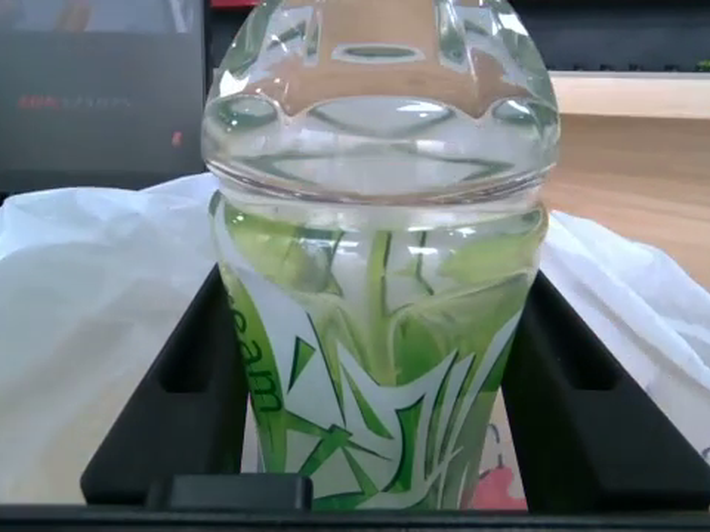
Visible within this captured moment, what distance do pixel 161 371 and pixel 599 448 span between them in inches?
2.68

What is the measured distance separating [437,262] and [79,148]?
0.316 metres

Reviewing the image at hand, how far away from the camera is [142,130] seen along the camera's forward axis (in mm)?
307

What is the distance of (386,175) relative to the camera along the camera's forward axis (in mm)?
77

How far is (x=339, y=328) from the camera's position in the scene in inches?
2.96

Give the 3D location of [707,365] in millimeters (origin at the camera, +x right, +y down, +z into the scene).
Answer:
(138, 39, 193)

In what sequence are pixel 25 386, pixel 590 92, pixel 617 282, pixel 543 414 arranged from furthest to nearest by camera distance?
pixel 590 92 → pixel 617 282 → pixel 25 386 → pixel 543 414

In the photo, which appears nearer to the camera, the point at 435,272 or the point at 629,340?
the point at 435,272

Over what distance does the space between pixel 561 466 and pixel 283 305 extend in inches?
1.97

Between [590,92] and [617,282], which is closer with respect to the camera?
[617,282]

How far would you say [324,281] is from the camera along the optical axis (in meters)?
0.073

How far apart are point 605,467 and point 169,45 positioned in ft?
1.056

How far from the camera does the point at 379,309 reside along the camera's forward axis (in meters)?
0.074

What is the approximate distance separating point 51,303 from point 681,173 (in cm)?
39.1

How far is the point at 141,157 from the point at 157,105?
0.035m

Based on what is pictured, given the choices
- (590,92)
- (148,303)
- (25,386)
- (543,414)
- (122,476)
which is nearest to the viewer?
(122,476)

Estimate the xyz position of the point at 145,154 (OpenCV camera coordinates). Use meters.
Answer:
(-0.138, -0.074, 0.311)

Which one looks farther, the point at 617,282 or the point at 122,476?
the point at 617,282

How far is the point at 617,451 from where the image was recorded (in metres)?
0.068

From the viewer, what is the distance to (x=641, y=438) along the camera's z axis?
71 mm

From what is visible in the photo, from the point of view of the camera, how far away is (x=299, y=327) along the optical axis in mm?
77

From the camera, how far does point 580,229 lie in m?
0.211

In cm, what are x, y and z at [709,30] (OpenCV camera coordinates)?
(102.4, -68.5, 142.8)
